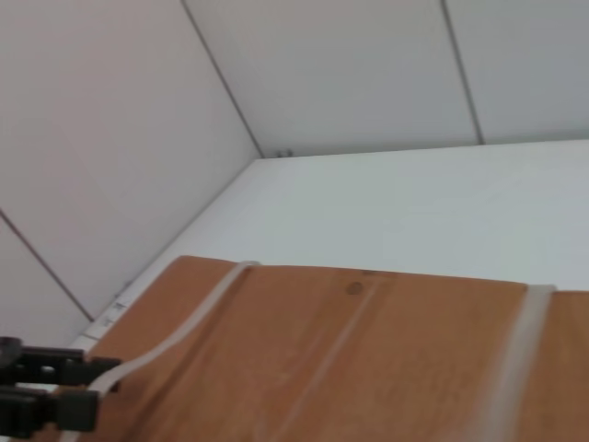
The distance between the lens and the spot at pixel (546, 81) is 0.62 metres.
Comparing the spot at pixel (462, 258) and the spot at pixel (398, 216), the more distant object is the spot at pixel (398, 216).
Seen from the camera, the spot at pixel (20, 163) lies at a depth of 0.75 metres.
